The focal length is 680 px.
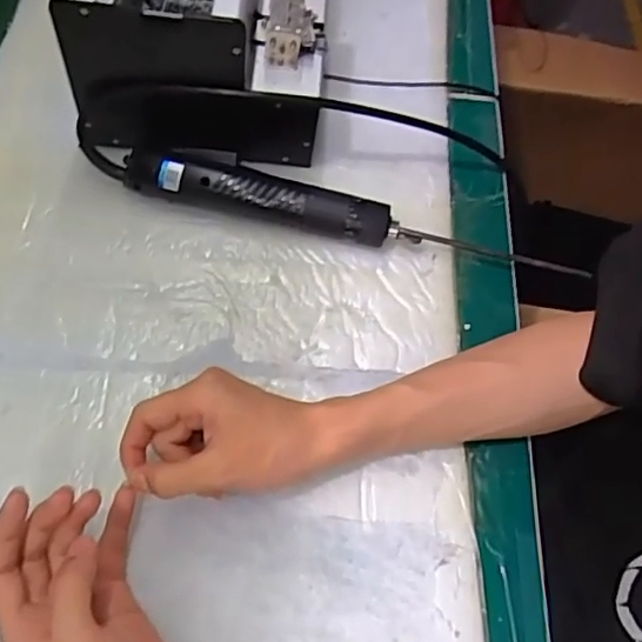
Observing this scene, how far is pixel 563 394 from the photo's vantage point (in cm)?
43.9

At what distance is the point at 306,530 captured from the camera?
1.401 ft

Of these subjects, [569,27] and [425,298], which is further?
[569,27]

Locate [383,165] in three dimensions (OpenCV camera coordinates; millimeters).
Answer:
(52, -129, 556)

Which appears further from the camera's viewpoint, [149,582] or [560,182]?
[560,182]

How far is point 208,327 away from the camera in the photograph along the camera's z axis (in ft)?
1.558

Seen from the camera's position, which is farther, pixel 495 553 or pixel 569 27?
pixel 569 27

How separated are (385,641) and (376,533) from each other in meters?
0.059

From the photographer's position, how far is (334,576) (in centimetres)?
41.7

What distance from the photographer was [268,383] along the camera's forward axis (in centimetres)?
46.3

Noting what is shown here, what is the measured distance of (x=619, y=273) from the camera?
1.396ft

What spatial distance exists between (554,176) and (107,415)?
3.376 feet

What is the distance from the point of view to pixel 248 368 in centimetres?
46.6

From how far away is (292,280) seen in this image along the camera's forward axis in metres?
0.497

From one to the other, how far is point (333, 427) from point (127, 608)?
15.0 centimetres

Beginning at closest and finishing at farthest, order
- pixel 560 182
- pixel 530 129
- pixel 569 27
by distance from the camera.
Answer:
pixel 530 129, pixel 560 182, pixel 569 27

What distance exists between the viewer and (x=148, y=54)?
17.47 inches

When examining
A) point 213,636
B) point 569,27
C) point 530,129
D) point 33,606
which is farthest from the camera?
point 569,27

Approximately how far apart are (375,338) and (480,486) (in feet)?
0.392

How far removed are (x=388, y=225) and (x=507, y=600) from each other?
0.843 feet

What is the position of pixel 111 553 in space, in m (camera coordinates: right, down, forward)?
(-0.119, 0.130, 0.390)

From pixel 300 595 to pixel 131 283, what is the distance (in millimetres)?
236

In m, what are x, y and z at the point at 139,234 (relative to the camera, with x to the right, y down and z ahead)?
(-0.136, -0.065, 0.502)
